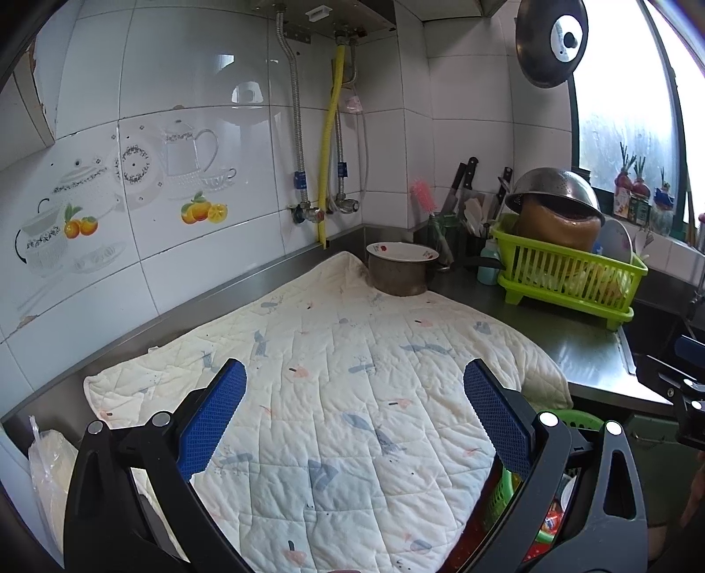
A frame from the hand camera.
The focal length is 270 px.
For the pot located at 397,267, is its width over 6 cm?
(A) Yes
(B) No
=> A
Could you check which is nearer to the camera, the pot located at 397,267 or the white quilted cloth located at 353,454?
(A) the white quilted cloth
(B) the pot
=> A
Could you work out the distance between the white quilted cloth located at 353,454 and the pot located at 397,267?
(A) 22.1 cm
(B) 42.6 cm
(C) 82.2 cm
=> B
